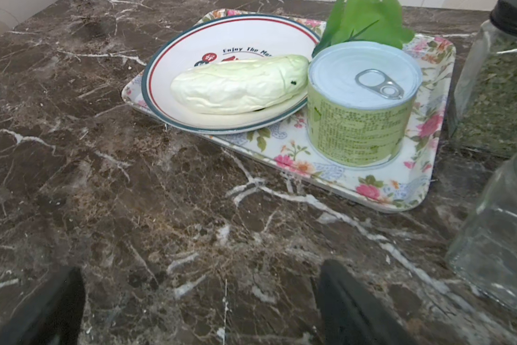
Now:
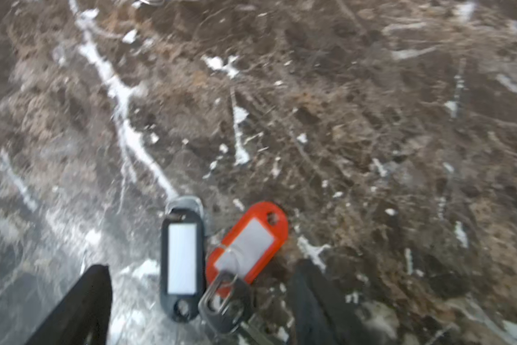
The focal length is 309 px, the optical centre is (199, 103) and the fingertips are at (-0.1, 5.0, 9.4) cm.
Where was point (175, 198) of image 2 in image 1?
out of view
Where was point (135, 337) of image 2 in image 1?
out of view
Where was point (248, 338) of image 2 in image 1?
out of view
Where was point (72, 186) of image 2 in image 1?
out of view
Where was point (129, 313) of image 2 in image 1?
out of view
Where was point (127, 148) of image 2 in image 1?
out of view
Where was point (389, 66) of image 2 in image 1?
[172, 305]
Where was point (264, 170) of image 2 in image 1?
out of view
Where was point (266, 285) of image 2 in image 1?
out of view
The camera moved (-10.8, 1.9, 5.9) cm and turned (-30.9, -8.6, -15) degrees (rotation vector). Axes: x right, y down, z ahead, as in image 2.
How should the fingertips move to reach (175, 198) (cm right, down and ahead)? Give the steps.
Same point in image 1: out of view, so can't triangulate
Depth ≈ 17.0 cm
Right of the camera ≈ -1.4 cm
Down from the camera ≈ 4.8 cm
Offset = (right, down, depth) - fingertips = (-1.4, 4.8, 17.0) - (-0.1, 5.0, 9.4) = (-1.3, -0.2, 7.6) cm
Between the fingers? no
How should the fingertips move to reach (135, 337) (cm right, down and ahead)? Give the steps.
Same point in image 1: out of view, so can't triangulate
Depth ≈ 15.0 cm
Right of the camera ≈ -3.1 cm
Down from the camera ≈ 10.6 cm
Offset = (right, down, depth) - fingertips = (-3.1, 10.6, 15.0) - (-0.1, 5.0, 9.4) = (-3.0, 5.6, 5.6) cm
Between the fingers? no
